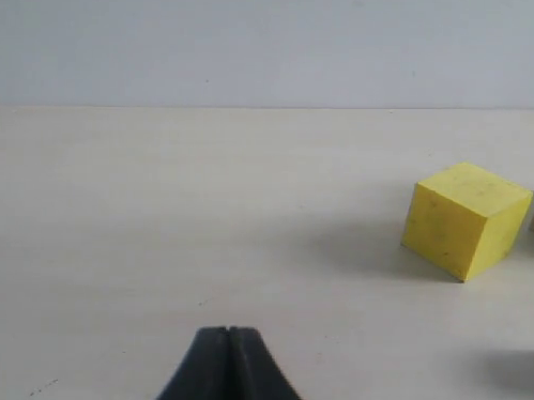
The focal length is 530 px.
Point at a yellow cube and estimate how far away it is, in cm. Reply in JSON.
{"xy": [468, 212], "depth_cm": 37.3}
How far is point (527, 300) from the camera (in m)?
0.384
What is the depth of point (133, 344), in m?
0.346
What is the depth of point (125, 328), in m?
0.358
